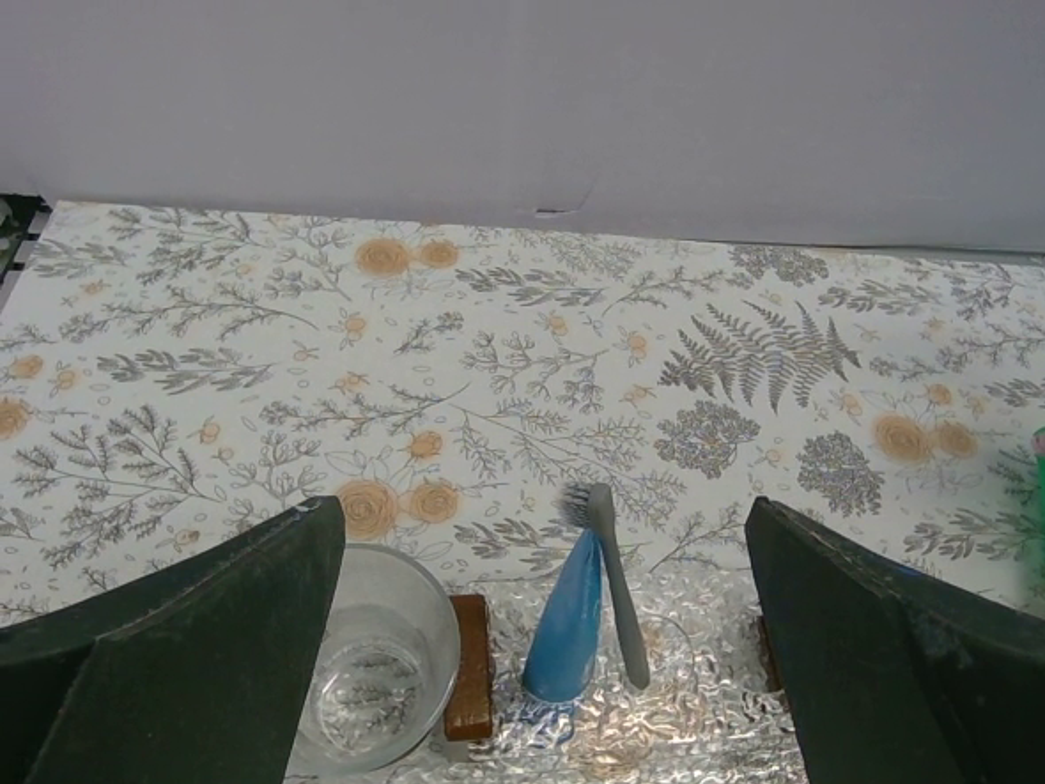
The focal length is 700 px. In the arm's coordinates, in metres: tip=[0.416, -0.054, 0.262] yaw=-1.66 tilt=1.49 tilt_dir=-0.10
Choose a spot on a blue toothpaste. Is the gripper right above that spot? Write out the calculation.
Blue toothpaste: at (571, 620)
Spot straight below the gripper: (496, 699)
Gap right in the image ≈ 0.022 m
Gap up in the image ≈ 0.014 m
Image right, in the arm's axes = (cos(yaw), sin(yaw)) = (cos(-1.66), sin(-1.66)) = (-0.089, -0.996)
Image up, in the arm's axes = (-sin(yaw), cos(yaw)) = (0.996, -0.089)
Move = gap right × image right + gap up × image up = 0.022 × (-0.089, -0.996) + 0.014 × (0.996, -0.089) = (0.012, -0.023) m
Goal = tip + move = (0.416, -0.054) + (0.012, -0.023) = (0.428, -0.077) m
Length of the move = √(0.012² + (-0.023)²) = 0.026 m
Lined up (within 0.02 m)? 0.026 ≥ 0.02, so no
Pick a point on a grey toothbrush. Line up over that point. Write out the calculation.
Grey toothbrush: at (619, 593)
Spot straight below the gripper: (496, 699)
Gap right in the image ≈ 0.044 m
Gap up in the image ≈ 0.034 m
Image right, in the arm's axes = (cos(yaw), sin(yaw)) = (cos(-1.66), sin(-1.66)) = (-0.089, -0.996)
Image up, in the arm's axes = (-sin(yaw), cos(yaw)) = (0.996, -0.089)
Move = gap right × image right + gap up × image up = 0.044 × (-0.089, -0.996) + 0.034 × (0.996, -0.089) = (0.030, -0.047) m
Goal = tip + move = (0.416, -0.054) + (0.030, -0.047) = (0.446, -0.101) m
Length of the move = √(0.030² + (-0.047)²) = 0.056 m
Lined up before moving (within 0.02 m)? 0.056 ≥ 0.02, so no
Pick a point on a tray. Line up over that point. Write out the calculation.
Tray: at (709, 745)
Spot straight below the gripper: (496, 699)
Gap right in the image ≈ 0.115 m
Gap up in the image ≈ 0.001 m
Image right, in the arm's axes = (cos(yaw), sin(yaw)) = (cos(-1.66), sin(-1.66)) = (-0.089, -0.996)
Image up, in the arm's axes = (-sin(yaw), cos(yaw)) = (0.996, -0.089)
Move = gap right × image right + gap up × image up = 0.115 × (-0.089, -0.996) + 0.001 × (0.996, -0.089) = (-0.009, -0.115) m
Goal = tip + move = (0.416, -0.054) + (-0.009, -0.115) = (0.407, -0.169) m
Length of the move = √((-0.009)² + (-0.115)²) = 0.115 m
Lined up before moving (within 0.02 m)? 0.115 ≥ 0.02, so no
